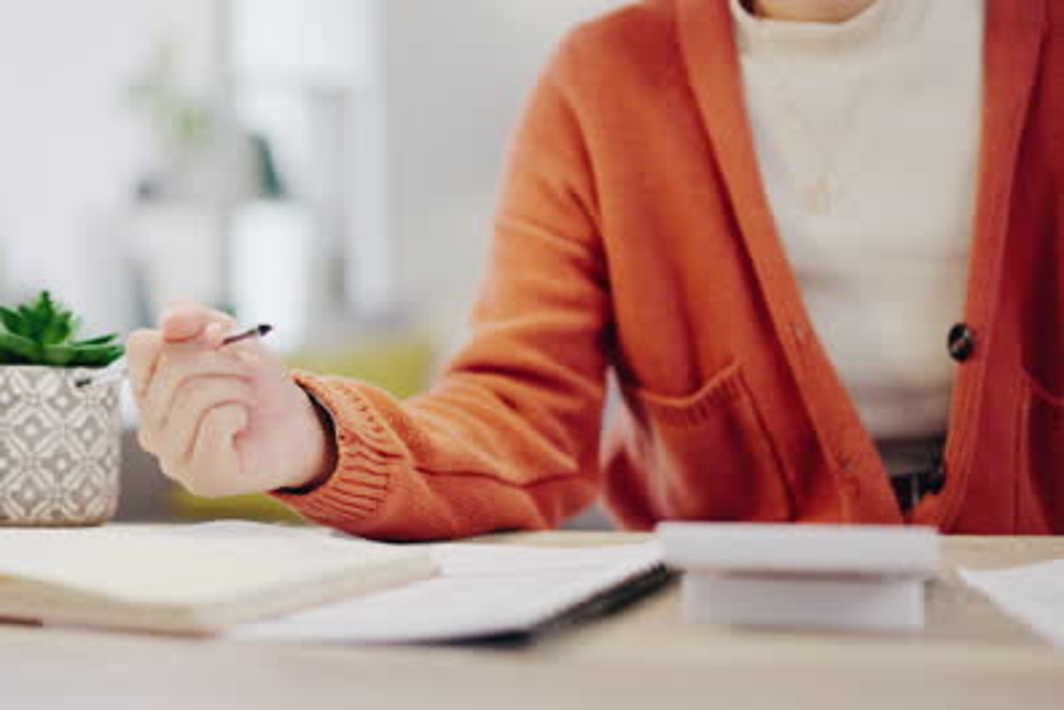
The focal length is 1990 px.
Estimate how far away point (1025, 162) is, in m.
1.162
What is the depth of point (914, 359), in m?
1.200
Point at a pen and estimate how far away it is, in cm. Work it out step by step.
Position in the image: (124, 364)
Edges: (73, 383), (272, 326)
Span in pixels = sqrt((272 - 73)^2 + (383 - 326)^2) = 207 px
Real span: about 10.6 cm
Depth = focal length * real span / span in pixels = 1990 * 10.6 / 207 = 101.9 cm
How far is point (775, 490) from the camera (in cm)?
120.8
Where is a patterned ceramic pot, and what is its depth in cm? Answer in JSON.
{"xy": [36, 447], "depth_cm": 100.7}
